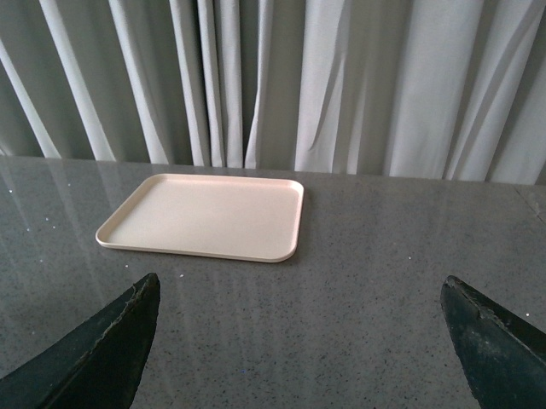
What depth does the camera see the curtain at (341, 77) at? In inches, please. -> 22.1
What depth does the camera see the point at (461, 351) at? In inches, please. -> 3.5
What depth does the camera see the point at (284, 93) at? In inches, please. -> 25.3
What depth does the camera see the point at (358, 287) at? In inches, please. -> 17.0
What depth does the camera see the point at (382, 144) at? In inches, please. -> 26.4
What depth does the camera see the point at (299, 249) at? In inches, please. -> 19.6
